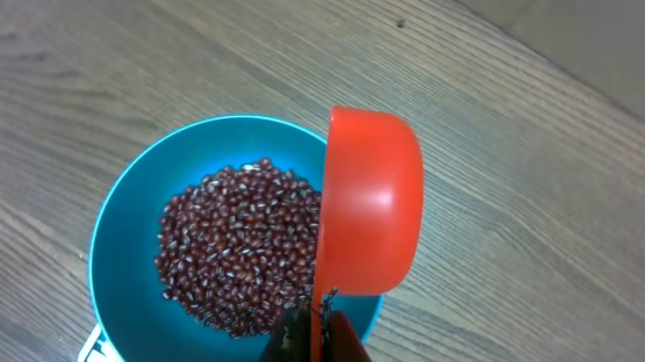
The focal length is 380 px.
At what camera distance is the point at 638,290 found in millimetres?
328

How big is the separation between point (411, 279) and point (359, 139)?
0.238 m

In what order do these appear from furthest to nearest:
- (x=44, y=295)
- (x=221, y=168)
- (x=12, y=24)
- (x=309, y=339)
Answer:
(x=12, y=24), (x=44, y=295), (x=221, y=168), (x=309, y=339)

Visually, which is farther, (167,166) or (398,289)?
(398,289)

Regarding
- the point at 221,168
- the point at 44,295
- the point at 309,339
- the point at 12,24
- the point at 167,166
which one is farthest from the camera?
the point at 12,24

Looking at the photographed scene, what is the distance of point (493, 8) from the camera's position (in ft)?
1.152

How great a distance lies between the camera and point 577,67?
356mm

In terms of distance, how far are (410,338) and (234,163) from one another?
201mm

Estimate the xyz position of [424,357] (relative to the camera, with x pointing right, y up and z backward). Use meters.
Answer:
(0.084, -0.147, -0.306)

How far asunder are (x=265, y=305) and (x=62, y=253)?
17.7 centimetres

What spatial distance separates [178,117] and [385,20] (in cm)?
20.6

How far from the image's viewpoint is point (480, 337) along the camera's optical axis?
12.28 inches

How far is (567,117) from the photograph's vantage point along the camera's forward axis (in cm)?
34.8

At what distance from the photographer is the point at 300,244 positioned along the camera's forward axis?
0.261m

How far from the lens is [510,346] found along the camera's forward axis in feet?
1.025

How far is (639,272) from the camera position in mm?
330

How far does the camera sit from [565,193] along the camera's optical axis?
33.7cm

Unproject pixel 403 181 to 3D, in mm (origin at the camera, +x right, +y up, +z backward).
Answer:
(22, 0, -102)

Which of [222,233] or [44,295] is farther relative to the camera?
[44,295]

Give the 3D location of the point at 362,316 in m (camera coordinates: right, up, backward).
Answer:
(0.023, -0.080, -0.220)

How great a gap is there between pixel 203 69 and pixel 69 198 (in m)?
0.155

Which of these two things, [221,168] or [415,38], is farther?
[415,38]

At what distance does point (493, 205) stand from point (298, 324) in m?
0.294
